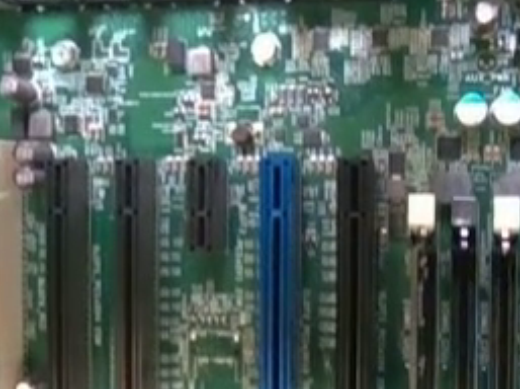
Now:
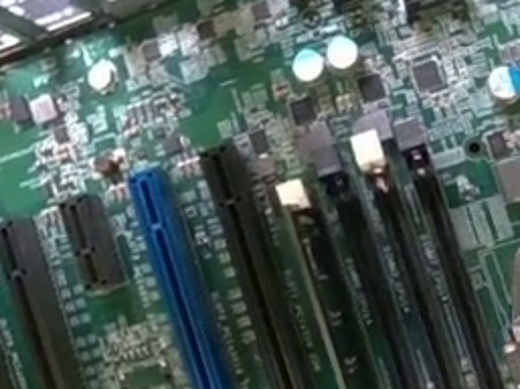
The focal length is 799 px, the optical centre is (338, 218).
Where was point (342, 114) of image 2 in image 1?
[486, 164]
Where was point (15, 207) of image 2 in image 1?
[140, 144]
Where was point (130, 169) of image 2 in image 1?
[264, 146]
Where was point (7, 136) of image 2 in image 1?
[154, 74]
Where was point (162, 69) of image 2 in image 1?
[326, 61]
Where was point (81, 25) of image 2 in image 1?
out of view
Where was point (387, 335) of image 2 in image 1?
[459, 386]
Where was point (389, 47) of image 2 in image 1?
out of view
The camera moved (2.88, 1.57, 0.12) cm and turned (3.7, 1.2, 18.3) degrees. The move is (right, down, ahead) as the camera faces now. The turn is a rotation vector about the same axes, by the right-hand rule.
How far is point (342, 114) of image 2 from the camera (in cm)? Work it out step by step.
In image 1: (486, 164)
Lens distortion: small
Corrected for the turn = (486, 164) rotated by (-3.7, -1.2, -18.3) degrees = (452, 174)
Shift in x = 452 − 342 = 110 px
Pixels from centre = 452 − 338 = 114 px
Depth = (focal length × move right − pixels from centre × move ahead) ÷ shift = (799 × 2.88 − 114 × 0.12) ÷ 110 = (2301.12 − 13.68) ÷ 110 = 2287.44 ÷ 110 = 20.8 cm
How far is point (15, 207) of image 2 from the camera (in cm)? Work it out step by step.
In image 1: (140, 144)
Lens distortion: small
Corrected for the turn = (140, 144) rotated by (-3.7, -1.2, -18.3) degrees = (118, 263)
Shift in x = 118 − 15 = 103 px
Pixels from centre = 118 − 338 = -220 px
Depth = (focal length × move right − pixels from centre × move ahead) ÷ shift = (799 × 2.88 − (-220) × 0.12) ÷ 103 = (2301.12 − (-26.4)) ÷ 103 = 2327.52 ÷ 103 = 22.6 cm
